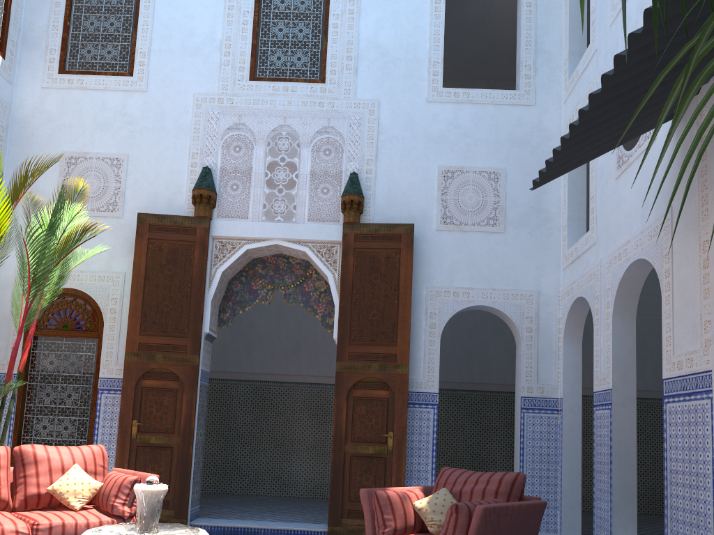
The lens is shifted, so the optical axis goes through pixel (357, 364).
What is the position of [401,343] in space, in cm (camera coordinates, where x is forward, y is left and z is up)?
(477, -35, 16)

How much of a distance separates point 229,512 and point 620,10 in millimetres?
4861

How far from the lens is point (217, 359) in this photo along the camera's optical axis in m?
7.21

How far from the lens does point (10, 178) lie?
5096mm

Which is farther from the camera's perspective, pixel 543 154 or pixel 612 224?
pixel 543 154

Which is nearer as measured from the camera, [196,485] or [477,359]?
[196,485]

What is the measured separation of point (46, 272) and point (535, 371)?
356 centimetres

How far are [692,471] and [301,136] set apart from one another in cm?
387

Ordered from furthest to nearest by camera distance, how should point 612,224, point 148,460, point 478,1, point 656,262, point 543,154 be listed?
1. point 478,1
2. point 543,154
3. point 148,460
4. point 612,224
5. point 656,262

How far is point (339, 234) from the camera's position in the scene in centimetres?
498

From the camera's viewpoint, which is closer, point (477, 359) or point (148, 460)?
point (148, 460)

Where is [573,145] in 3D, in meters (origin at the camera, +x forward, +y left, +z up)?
(2.76, -0.98, 0.99)

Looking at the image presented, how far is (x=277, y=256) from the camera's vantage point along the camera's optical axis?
527 cm

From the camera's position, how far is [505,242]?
4972 millimetres

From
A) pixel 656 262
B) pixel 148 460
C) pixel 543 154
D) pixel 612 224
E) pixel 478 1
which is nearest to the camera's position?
pixel 656 262

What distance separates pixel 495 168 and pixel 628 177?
4.95 feet

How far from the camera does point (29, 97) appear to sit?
5.18m

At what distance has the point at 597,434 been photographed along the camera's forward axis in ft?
13.1

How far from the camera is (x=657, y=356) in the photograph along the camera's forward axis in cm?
714

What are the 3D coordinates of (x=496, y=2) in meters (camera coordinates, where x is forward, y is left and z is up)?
(6.22, -1.42, 3.68)

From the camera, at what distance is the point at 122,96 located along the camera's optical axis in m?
5.17

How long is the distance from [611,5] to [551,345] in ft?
7.86

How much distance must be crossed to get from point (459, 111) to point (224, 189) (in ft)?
6.77
